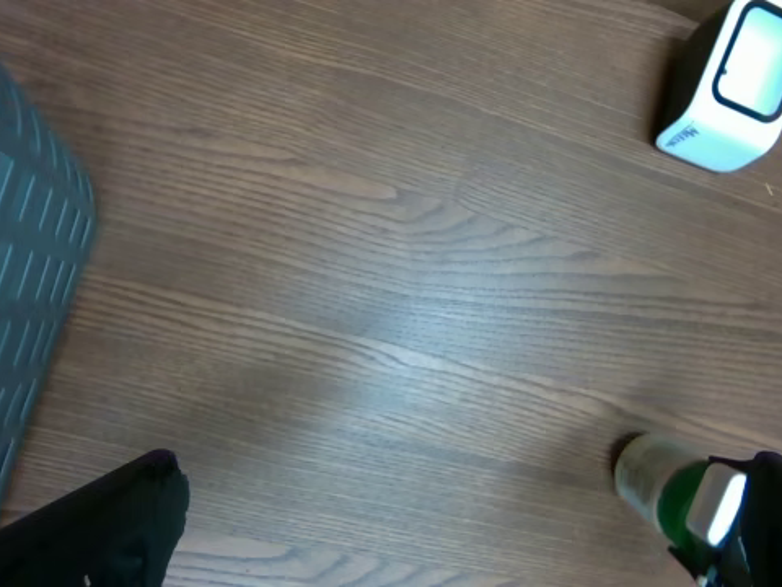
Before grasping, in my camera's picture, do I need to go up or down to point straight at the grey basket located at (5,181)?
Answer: up
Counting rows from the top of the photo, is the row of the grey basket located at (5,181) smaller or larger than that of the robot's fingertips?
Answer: smaller
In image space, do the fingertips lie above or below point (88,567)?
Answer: above
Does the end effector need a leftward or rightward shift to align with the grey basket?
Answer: left
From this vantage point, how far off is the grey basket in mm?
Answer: 225
